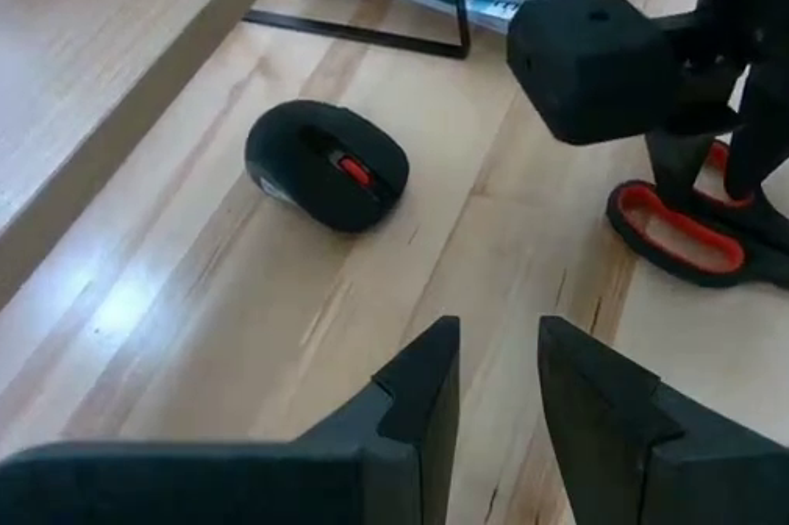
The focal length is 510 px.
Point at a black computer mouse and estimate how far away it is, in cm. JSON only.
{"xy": [328, 164], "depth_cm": 26.3}
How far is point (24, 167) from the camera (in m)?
0.120
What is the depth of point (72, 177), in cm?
12.1
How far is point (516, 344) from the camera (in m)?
0.233
